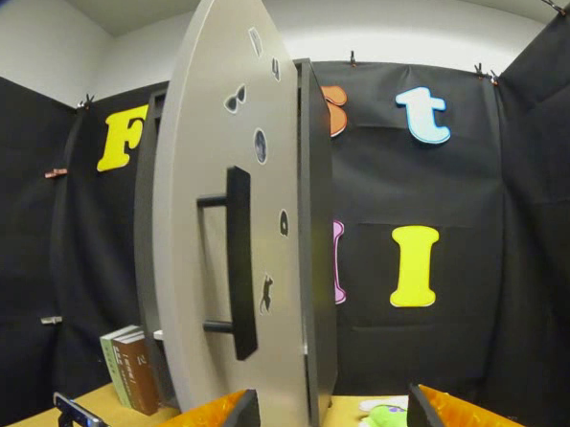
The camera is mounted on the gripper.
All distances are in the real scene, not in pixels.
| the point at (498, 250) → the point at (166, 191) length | 102 cm |
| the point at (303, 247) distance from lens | 47 cm |
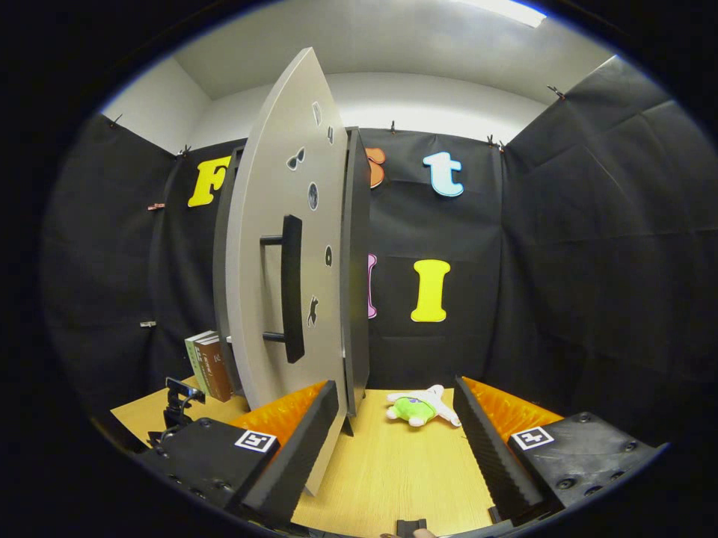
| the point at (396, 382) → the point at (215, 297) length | 84 cm |
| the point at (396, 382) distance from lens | 95 cm |
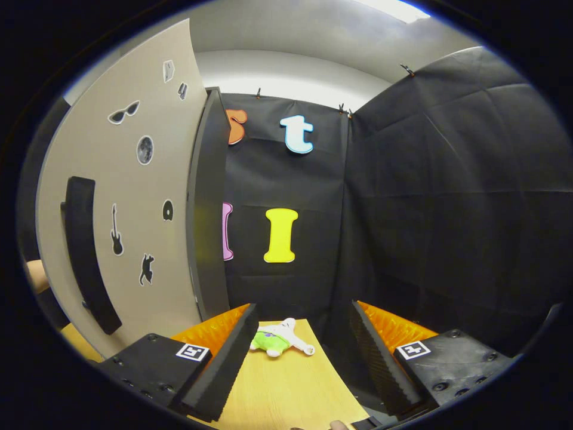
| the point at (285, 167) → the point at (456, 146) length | 74 cm |
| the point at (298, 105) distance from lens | 91 cm |
